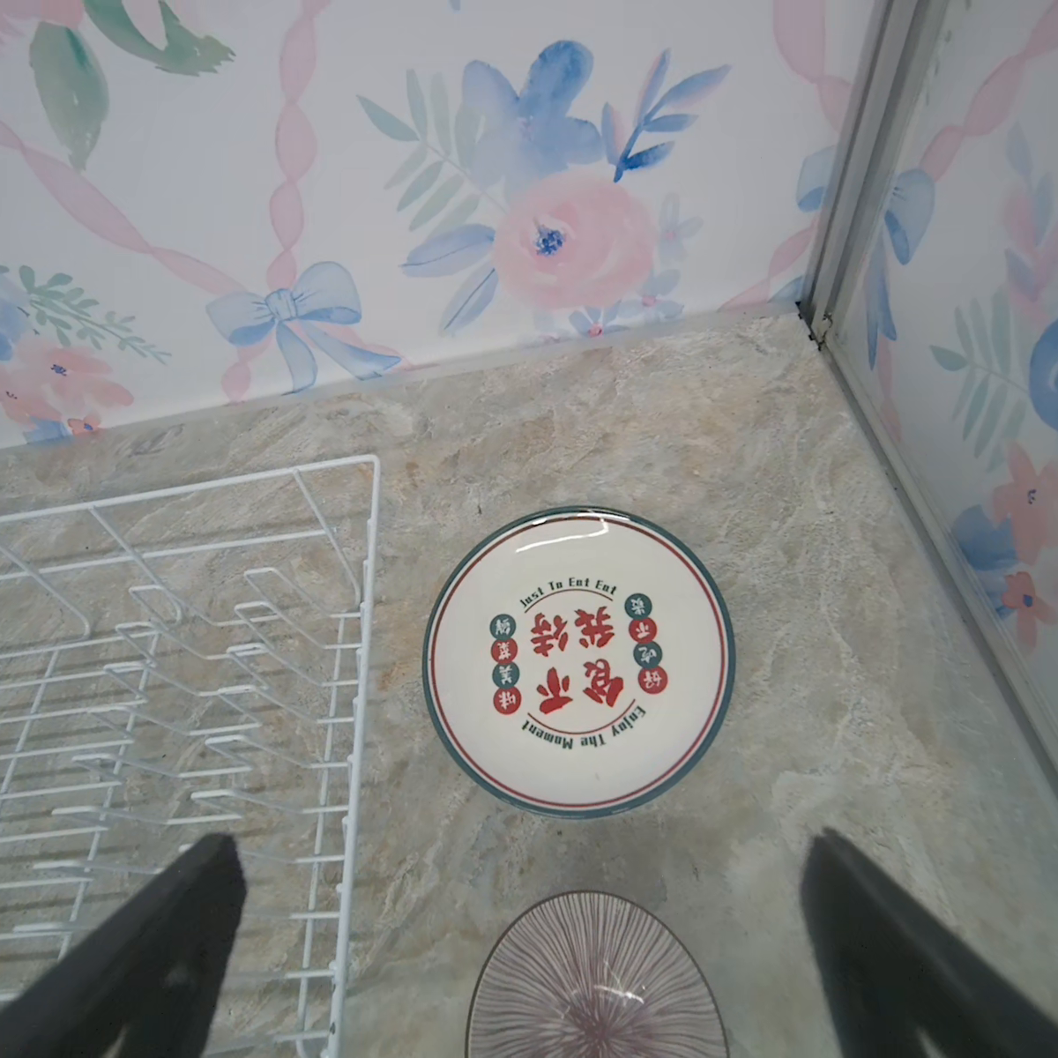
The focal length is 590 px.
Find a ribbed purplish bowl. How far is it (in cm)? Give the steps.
Position in the image: (596, 979)
Endpoints: (480, 974), (702, 974)
Size in the image = 702 - 480 = 222 px
Real size ≈ 10.4 cm
Depth = focal length * real size / size in the image = 590 * 10.4 / 222 = 27.6 cm
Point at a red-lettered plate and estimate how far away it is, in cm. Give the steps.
Position in the image: (577, 659)
Endpoints: (425, 689), (730, 633)
Size in the image = sqrt((730 - 425)^2 + (689 - 633)^2) = 310 px
Real size ≈ 19.6 cm
Depth = focal length * real size / size in the image = 590 * 19.6 / 310 = 37.3 cm
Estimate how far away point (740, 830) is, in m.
0.339
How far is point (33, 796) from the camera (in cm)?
41.4
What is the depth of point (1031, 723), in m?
0.388
